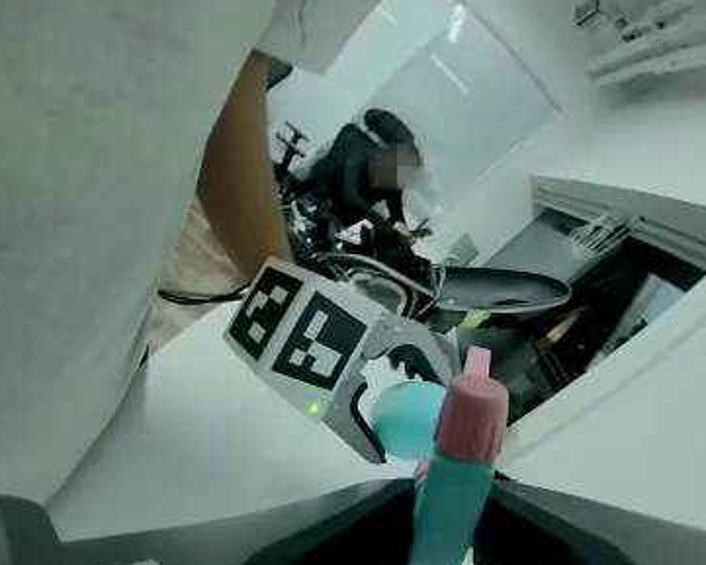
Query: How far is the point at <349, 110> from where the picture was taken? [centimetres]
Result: approximately 244.2 centimetres
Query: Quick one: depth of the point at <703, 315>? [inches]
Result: approximately 14.7 inches
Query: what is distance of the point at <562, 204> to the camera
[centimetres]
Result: approximately 167.2 centimetres
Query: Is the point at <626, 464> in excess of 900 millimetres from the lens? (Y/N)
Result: N
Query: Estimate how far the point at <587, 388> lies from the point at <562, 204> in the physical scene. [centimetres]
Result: approximately 160.9 centimetres
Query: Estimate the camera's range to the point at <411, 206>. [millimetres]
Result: approximately 2640 millimetres
